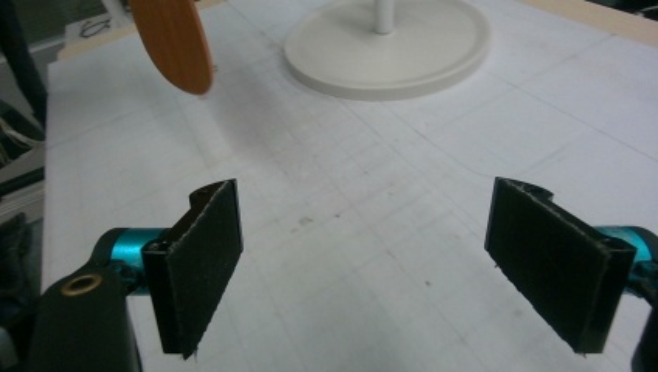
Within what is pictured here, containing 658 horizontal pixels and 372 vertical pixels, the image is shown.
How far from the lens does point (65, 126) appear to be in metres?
0.330

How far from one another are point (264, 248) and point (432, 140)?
0.476ft

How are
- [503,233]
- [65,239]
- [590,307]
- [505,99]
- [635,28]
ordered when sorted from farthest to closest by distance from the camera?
[635,28], [505,99], [65,239], [503,233], [590,307]

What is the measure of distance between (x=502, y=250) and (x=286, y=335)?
121 millimetres

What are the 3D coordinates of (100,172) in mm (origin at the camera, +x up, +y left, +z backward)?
(10, 189, -277)

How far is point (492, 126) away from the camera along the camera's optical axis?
255mm

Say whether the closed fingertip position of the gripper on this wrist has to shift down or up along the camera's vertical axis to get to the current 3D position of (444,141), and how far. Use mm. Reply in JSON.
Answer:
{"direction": "up", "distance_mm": 39}

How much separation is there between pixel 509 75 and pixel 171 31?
0.269m

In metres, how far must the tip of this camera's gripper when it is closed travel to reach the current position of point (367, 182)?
0.123

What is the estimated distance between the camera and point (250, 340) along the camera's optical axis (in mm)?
174

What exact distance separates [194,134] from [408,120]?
18.3 cm

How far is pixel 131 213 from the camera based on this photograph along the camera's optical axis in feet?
0.797

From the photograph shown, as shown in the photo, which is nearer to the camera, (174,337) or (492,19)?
(174,337)

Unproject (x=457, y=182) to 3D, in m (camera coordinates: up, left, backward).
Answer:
(0.002, -0.085, -0.224)

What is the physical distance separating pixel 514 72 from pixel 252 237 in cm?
26.3

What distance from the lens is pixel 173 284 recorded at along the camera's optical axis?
6.5cm

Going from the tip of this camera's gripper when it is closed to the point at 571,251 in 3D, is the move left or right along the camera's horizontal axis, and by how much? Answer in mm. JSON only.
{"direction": "right", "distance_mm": 42}

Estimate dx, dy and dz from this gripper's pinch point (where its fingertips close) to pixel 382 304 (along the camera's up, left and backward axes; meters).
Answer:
(-0.057, -0.019, -0.065)

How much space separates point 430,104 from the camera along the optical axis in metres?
0.280

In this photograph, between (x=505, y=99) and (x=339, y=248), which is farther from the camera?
(x=505, y=99)

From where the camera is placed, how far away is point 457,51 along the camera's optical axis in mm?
308

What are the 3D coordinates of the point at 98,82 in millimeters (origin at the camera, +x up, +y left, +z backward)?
(116, 262, -380)

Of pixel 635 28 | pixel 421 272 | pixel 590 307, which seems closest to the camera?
pixel 590 307

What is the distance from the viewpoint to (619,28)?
0.321 meters

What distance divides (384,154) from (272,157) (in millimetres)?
86

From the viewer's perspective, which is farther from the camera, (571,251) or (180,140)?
(180,140)

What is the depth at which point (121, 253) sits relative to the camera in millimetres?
72
